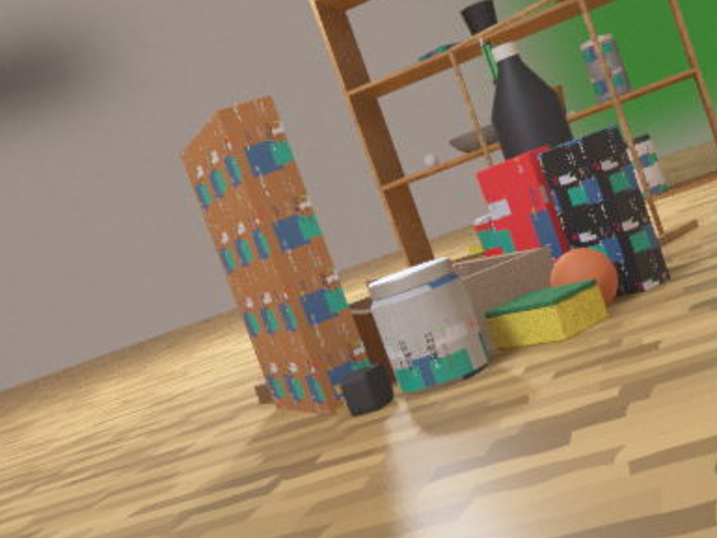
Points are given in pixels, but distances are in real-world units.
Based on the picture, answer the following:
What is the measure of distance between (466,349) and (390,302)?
8.0cm

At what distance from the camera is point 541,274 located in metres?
1.00

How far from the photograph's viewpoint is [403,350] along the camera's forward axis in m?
0.85

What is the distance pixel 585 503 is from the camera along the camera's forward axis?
1.438 ft

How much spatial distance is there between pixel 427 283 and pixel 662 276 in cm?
28.6

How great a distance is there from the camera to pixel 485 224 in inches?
47.56

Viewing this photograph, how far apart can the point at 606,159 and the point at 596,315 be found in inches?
6.97

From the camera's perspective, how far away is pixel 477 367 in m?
0.85

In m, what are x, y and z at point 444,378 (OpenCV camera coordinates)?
(0.076, 0.097, 0.843)

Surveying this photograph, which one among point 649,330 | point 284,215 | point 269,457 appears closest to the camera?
point 649,330

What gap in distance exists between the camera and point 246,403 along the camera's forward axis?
1.25 meters

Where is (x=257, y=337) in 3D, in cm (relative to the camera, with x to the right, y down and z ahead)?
(-11.1, 7.7, 107.0)

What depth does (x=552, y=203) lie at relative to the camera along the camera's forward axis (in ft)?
3.49

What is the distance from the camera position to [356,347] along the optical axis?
936 mm

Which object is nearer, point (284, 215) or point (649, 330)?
point (649, 330)

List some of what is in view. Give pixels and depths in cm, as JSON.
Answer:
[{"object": "sponge", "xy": [546, 315], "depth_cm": 86.7}, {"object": "box", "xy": [606, 207], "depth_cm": 97.4}, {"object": "jar", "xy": [429, 326], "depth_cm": 84.1}]

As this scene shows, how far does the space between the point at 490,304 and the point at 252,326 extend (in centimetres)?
27.1
